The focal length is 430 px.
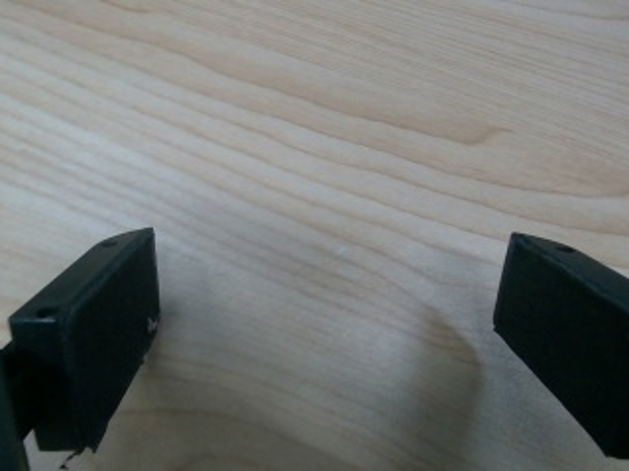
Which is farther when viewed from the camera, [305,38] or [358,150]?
[305,38]

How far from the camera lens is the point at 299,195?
126 millimetres

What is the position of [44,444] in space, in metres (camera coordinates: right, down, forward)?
(-0.041, 0.032, 0.062)

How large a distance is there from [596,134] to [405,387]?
0.119 meters

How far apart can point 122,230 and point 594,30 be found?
20.6cm

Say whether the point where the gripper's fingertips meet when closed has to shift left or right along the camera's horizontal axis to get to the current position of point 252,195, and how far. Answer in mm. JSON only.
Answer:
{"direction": "left", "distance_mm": 19}

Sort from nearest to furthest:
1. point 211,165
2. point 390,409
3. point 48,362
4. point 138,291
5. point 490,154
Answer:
1. point 48,362
2. point 138,291
3. point 390,409
4. point 211,165
5. point 490,154

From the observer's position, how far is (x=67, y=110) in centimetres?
12.6

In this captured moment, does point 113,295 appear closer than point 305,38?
Yes

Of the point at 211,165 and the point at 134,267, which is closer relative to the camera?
the point at 134,267

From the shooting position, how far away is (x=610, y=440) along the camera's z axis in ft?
0.231

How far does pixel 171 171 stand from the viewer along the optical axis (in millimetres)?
122

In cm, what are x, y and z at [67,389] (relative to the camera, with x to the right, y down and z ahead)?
(-3.6, 2.3, 6.0)

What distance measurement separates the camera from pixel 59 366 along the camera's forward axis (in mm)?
59

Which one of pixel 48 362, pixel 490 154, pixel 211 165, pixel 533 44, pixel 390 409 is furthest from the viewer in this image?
pixel 533 44

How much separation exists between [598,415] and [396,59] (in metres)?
0.131

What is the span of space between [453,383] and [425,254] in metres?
0.035

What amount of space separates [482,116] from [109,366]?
141 millimetres

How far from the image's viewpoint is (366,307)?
113 mm

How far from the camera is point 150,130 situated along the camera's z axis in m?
0.128

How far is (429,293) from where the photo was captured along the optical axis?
0.118m

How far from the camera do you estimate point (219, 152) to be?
12.8 centimetres

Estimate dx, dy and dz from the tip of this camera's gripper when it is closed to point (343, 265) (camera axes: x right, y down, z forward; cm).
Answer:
(0.7, 0.2, 0.5)

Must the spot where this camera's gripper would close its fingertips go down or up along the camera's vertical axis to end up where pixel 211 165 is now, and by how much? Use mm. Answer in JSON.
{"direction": "up", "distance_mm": 27}

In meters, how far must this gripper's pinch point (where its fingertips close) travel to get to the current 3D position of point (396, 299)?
0.024

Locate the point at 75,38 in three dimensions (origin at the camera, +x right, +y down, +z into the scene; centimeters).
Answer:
(-8.3, -6.8, 14.1)

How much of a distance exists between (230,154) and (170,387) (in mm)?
69
